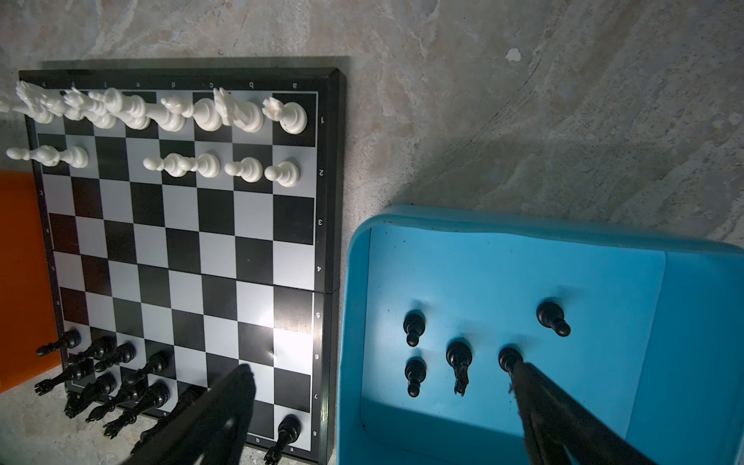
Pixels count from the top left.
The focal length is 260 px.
> right or left: which way should the black pawn at (551, 315) be moved, in this photo, to come into line with the gripper?
left
> Which side of the image would the white pawn at (283, 173) move toward on its way to the black pawn at (551, 315), the left or the right?
right
> In the camera frame, which vertical direction should the end effector take to move away from the white pawn at (283, 173): up or down?
down
> What horizontal direction, left or right, takes the blue tray at (647, 291) to the white pawn at (283, 173) in this picture?
left
> In image coordinates, must the black pawn at (551, 315) move up or down to reach the white pawn at (283, 173)?
up
> vertically in the picture, does the white pawn at (283, 173) go down or up to reach the blue tray at (647, 291)?
down
